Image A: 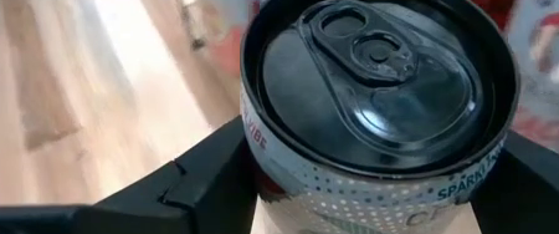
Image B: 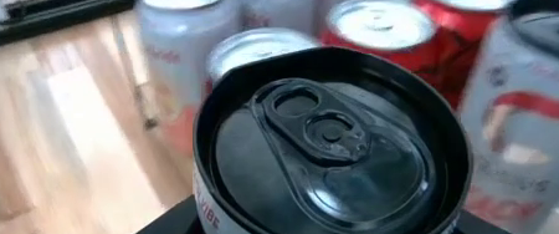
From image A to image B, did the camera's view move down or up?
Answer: up
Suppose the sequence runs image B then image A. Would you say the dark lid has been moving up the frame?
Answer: yes
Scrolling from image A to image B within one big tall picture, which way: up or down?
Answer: up
